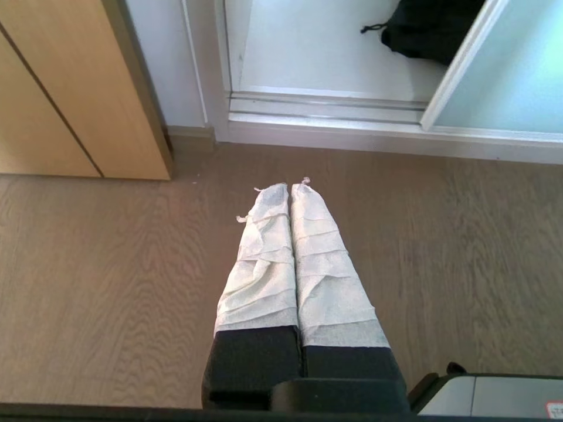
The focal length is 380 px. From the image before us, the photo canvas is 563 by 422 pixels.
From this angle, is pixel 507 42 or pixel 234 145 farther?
pixel 234 145

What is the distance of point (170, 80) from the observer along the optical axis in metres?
0.73

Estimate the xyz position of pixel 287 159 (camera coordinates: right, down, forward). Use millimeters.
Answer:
(11, -124, 922)

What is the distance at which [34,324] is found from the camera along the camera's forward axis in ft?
2.29

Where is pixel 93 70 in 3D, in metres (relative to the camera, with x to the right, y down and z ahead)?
(-0.279, -0.209, 0.546)

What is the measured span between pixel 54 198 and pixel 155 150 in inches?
11.52

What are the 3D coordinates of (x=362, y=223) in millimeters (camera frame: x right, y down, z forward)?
(173, 27, 854)

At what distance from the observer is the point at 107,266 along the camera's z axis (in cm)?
76.3

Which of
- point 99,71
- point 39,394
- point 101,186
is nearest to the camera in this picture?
point 99,71

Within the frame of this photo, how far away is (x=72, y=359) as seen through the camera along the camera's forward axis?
0.68 metres

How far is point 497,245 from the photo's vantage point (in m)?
0.85

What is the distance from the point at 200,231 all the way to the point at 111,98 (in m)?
0.33

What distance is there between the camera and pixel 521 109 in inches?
32.78

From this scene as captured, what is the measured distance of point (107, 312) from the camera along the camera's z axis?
0.72 meters

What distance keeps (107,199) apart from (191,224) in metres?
0.20

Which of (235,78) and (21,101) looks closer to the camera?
(21,101)

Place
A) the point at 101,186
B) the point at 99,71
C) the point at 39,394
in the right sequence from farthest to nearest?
the point at 101,186
the point at 39,394
the point at 99,71

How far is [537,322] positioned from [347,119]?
56.2cm

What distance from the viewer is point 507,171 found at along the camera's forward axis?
3.111 feet

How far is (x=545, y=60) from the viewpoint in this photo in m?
0.72

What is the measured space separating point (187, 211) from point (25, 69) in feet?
1.32

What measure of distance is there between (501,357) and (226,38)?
80.4cm

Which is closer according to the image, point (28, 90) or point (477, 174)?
point (28, 90)
